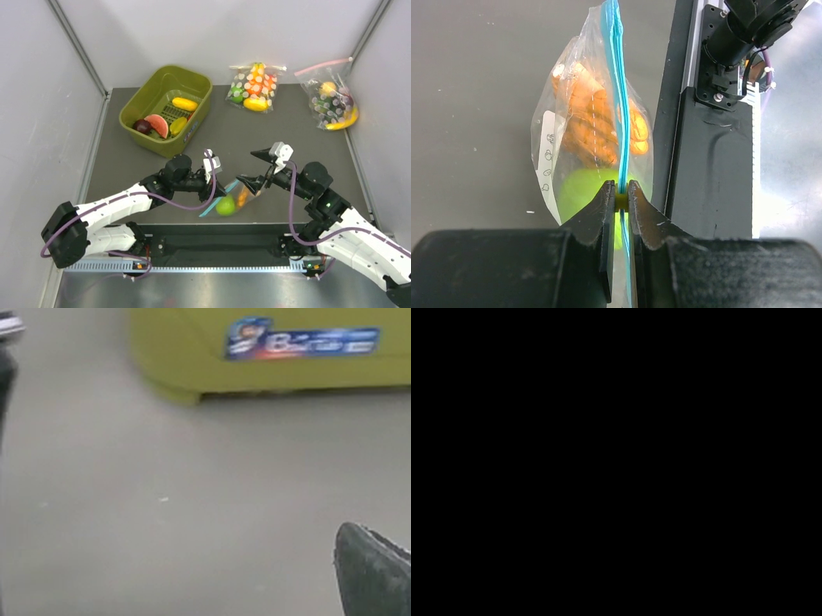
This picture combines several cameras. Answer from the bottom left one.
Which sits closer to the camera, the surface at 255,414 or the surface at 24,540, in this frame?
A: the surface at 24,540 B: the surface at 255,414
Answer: A
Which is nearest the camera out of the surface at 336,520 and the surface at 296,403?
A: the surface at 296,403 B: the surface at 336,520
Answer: B
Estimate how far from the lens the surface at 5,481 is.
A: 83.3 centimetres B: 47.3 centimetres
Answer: B
